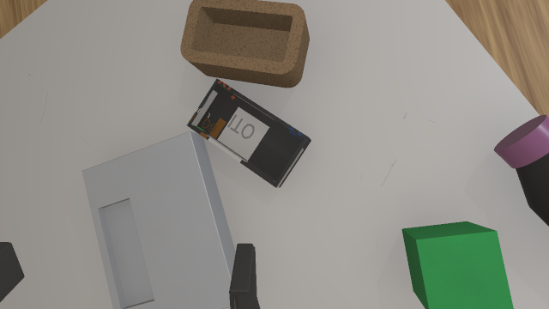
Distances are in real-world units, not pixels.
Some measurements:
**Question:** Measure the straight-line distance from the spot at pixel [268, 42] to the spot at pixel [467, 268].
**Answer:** Roughly 7 inches.

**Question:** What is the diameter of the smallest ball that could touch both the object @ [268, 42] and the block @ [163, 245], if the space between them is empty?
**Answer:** Roughly 2 inches.

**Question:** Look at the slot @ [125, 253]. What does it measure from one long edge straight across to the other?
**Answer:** Roughly 1 inch.

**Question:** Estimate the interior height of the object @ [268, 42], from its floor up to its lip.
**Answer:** Roughly 1 inch.

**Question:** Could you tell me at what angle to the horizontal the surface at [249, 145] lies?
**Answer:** Roughly 0°.

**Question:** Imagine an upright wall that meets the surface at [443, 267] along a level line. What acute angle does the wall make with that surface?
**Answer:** Roughly 90°.

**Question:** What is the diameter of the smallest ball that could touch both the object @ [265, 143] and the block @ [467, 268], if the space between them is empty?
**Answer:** Roughly 3 inches.

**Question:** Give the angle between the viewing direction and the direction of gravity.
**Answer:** Roughly 12°.

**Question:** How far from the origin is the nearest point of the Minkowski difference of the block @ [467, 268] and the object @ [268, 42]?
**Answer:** Roughly 5 inches.

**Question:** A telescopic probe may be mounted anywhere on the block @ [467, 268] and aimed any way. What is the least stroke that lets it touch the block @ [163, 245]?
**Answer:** Roughly 4 inches.

